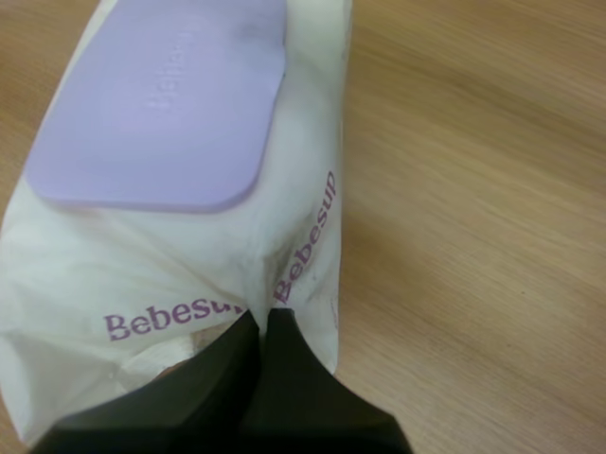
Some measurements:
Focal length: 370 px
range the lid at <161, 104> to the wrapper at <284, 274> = 7.0 centimeters.
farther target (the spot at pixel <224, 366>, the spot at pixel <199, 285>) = The spot at pixel <199, 285>.
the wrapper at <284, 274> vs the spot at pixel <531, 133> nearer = The wrapper at <284, 274>.
